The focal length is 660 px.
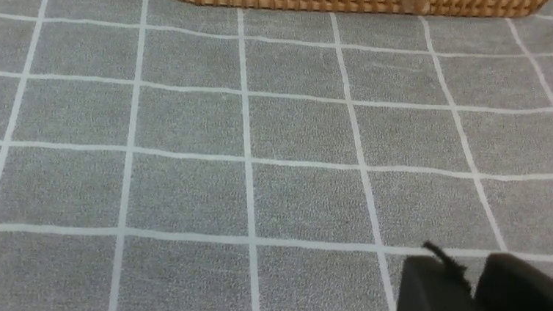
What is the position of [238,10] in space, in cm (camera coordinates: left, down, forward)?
(1.8, -7.1, 32.3)

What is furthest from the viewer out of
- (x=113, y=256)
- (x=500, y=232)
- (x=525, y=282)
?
(x=500, y=232)

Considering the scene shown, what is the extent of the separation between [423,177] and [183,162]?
3.78 inches

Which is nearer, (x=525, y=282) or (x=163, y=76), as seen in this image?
(x=525, y=282)

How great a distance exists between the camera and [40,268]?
211 millimetres

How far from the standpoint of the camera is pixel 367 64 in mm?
313

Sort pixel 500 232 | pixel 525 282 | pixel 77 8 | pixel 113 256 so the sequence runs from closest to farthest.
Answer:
pixel 525 282, pixel 113 256, pixel 500 232, pixel 77 8

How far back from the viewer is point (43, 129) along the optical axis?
25.0 cm

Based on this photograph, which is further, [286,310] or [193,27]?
[193,27]

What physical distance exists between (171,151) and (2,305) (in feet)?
0.28

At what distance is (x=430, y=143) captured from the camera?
28.6cm

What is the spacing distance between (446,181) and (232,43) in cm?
11.2

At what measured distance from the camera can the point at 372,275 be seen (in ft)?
0.78

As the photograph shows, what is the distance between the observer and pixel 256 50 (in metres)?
0.31

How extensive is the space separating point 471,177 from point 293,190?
2.95 inches

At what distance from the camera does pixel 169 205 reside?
0.24 m

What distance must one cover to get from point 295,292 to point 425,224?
0.06 metres

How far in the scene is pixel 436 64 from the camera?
0.32 m

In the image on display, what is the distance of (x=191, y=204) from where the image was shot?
0.789 feet

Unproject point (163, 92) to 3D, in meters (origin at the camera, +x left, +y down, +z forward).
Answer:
(0.048, -0.027, 0.276)

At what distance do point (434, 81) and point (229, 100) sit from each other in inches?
3.91

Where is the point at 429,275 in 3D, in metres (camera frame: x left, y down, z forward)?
(-0.024, 0.019, 0.109)
